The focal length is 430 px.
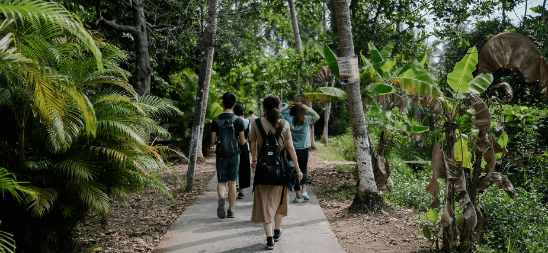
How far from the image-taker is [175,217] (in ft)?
24.3

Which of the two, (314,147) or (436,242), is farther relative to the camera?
(314,147)

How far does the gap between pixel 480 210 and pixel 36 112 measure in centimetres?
516

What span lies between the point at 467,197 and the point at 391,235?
4.96ft

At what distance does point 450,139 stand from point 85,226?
5.11 meters

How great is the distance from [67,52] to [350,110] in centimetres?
439

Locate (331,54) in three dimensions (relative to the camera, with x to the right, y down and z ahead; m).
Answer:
(1.02, -1.29, 7.66)

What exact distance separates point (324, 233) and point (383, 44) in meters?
6.37

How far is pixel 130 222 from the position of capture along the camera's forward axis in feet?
22.9

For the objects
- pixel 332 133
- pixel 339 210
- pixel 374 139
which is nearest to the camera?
pixel 339 210

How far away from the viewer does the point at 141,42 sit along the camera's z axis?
8685 mm

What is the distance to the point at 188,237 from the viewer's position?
592 centimetres

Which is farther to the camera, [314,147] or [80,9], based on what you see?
[314,147]

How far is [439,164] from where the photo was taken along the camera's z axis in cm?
490

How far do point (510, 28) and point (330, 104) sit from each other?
1235 cm

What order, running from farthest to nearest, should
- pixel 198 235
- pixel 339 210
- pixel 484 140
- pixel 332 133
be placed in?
pixel 332 133
pixel 339 210
pixel 198 235
pixel 484 140

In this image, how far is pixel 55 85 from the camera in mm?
3493

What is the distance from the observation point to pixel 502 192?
21.1 feet

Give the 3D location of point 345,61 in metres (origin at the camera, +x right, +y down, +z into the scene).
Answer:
(1.16, -1.06, 7.02)

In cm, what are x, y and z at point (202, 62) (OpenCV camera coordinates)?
(-160, -142, 963)

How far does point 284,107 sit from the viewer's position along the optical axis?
8513 mm

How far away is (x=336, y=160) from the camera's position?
53.7 feet

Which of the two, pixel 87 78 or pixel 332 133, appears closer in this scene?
pixel 87 78
